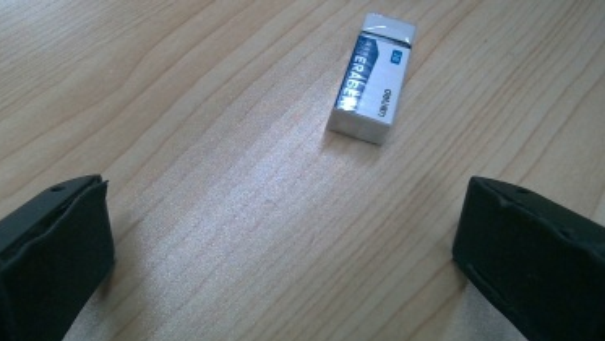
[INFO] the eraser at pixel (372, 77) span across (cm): 1.7
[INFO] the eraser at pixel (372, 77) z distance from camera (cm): 10.6
